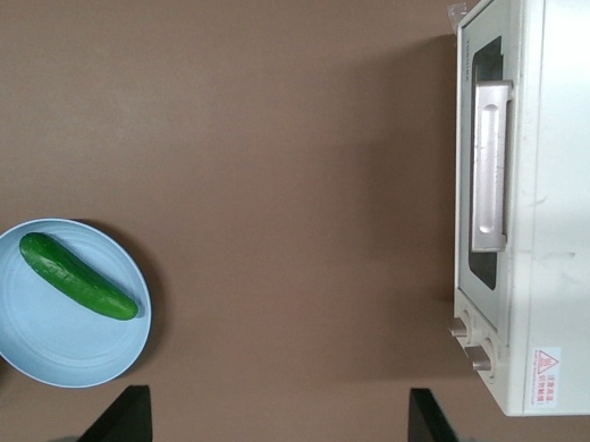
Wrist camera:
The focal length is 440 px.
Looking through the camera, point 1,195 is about 574 millimetres away.
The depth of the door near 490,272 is 389 millimetres.
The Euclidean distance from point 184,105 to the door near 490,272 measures 394 millimetres.
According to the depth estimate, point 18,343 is 592 millimetres from the camera.
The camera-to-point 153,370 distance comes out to 598 millimetres.
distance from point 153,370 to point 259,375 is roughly 145 millimetres
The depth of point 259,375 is 589 millimetres.
